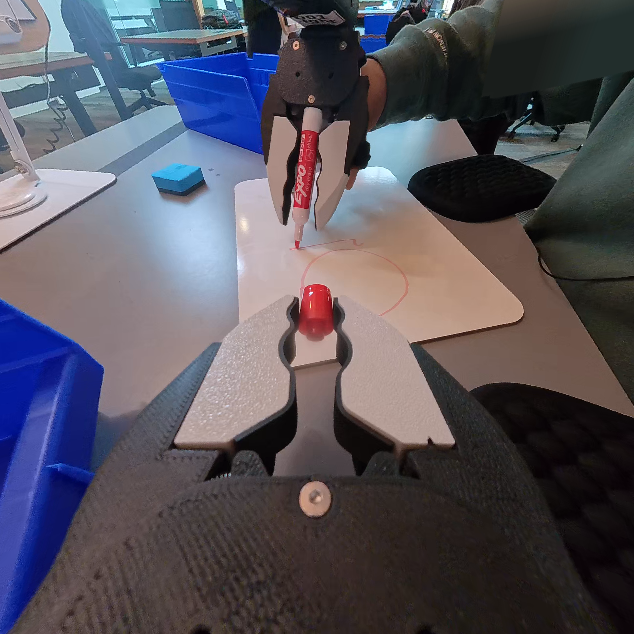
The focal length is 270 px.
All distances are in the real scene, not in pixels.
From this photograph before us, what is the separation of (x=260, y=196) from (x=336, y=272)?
0.607ft

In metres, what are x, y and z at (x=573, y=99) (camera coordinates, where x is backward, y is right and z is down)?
(-0.297, 0.286, -0.243)

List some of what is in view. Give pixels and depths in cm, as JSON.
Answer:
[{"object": "red circle", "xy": [406, 281], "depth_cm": 24.3}, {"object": "whiteboard", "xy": [446, 291], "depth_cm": 23.3}, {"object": "red marker", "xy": [303, 171], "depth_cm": 24.6}, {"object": "red cap", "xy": [315, 310], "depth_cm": 12.8}, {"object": "grey table", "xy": [137, 291], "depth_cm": 24.2}, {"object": "blue eraser", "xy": [178, 178], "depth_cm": 35.6}]

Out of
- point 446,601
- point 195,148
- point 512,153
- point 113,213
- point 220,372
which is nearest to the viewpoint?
point 446,601

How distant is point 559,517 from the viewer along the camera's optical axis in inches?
4.58

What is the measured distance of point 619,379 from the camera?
17.8 centimetres

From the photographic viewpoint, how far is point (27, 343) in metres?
0.129

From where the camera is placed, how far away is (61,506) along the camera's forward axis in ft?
0.342

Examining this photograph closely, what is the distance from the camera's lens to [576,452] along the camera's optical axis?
13.3 cm

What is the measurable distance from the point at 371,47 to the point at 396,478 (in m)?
1.525

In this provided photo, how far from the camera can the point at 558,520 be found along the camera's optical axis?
0.116m

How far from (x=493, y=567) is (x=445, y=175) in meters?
0.403

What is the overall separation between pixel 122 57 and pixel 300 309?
185.36 inches

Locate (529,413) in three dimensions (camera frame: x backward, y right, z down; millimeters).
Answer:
(-146, 117, 53)

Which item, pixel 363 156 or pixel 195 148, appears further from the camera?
pixel 195 148

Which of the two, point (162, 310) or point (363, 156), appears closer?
point (162, 310)

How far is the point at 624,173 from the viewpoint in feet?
0.643

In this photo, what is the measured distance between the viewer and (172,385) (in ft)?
0.256
